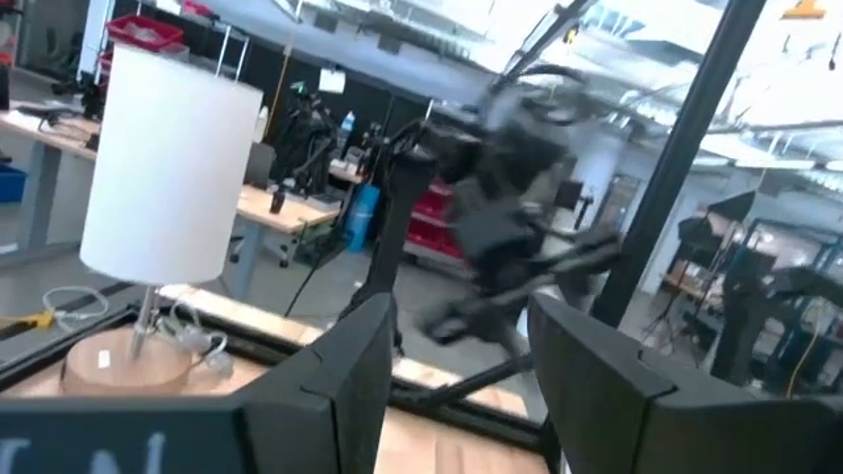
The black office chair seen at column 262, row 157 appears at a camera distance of 89.8 inches.
